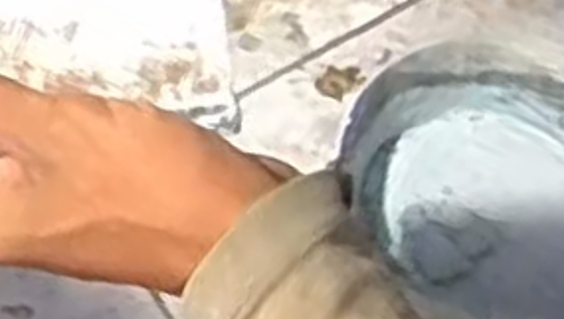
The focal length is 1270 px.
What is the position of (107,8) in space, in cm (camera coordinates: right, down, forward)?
(-5.3, -4.6, 38.8)

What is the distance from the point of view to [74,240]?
351 millimetres

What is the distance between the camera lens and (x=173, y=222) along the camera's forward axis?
1.126ft

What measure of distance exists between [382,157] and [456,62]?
0.080 meters

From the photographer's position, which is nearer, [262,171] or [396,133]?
[262,171]

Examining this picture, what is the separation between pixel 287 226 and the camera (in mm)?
344

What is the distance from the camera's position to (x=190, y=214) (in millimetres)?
343

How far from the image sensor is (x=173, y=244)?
345 millimetres

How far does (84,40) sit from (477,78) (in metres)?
0.485

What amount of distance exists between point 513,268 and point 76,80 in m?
0.465

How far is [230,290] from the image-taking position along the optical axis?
0.344 metres

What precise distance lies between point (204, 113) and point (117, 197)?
47 millimetres

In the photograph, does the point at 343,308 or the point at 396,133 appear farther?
the point at 396,133

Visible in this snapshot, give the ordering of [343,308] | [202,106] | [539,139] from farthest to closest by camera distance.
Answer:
[539,139], [202,106], [343,308]

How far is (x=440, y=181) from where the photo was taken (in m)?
0.835

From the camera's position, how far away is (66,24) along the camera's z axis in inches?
15.27

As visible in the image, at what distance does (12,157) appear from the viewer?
36.1 cm

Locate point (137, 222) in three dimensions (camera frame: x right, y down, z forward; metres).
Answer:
(-0.039, 0.017, 0.345)

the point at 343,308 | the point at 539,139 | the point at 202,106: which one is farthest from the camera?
the point at 539,139

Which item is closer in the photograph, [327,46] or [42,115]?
[42,115]

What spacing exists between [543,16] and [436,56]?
12.9 cm

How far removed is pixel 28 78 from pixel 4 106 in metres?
0.028

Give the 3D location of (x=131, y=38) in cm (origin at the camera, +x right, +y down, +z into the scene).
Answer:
(-4.6, -3.7, 38.6)
